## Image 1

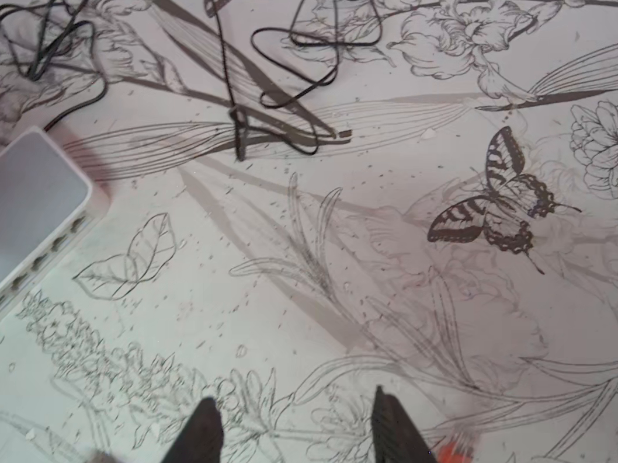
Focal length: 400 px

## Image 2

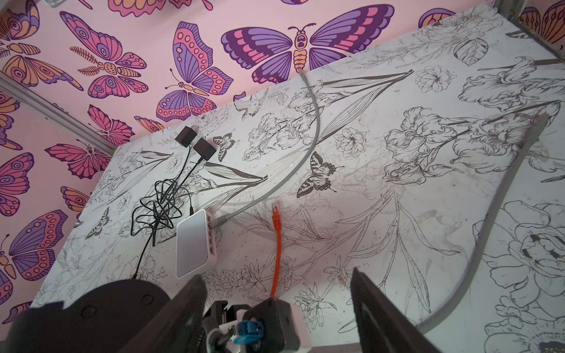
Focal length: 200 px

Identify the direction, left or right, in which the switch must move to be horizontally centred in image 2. right
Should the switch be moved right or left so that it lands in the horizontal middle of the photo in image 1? right
